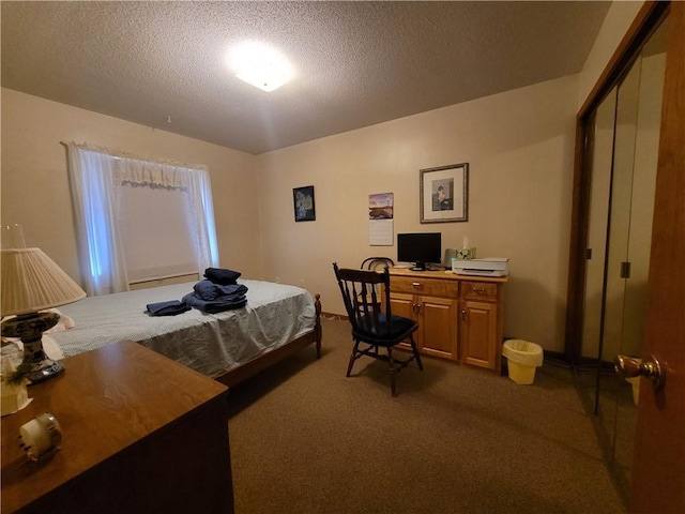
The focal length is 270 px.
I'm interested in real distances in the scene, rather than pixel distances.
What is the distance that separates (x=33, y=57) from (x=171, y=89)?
0.82 metres

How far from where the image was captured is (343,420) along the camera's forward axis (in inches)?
70.6

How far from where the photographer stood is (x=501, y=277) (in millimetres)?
2223

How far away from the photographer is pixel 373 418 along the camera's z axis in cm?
180

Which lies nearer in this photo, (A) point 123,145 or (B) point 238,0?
(B) point 238,0

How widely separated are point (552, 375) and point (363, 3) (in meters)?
2.97

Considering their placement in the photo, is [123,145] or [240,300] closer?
[240,300]

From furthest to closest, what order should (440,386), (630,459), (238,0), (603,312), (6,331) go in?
(440,386) → (603,312) → (238,0) → (630,459) → (6,331)

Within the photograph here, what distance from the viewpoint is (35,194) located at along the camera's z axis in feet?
8.04

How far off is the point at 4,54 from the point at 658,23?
3.72 metres

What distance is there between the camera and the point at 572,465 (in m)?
1.41

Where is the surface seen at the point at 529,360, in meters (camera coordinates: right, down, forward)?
(1.41, 0.78, 2.07)

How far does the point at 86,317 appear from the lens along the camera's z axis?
6.07 ft

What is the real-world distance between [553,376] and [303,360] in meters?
2.13

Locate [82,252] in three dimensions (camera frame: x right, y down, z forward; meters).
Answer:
(-2.56, -0.05, 2.70)

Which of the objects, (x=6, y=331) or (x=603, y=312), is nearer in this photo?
(x=6, y=331)

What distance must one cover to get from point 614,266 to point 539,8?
1585 millimetres

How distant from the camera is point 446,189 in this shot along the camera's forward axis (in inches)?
114

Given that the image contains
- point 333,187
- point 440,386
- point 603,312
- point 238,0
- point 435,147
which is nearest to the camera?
point 238,0

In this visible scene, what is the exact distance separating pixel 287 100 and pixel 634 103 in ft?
8.16

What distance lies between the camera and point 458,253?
258 centimetres

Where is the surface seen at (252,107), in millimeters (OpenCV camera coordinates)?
(-912, -1505, 2762)

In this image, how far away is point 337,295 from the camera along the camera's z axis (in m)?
3.86
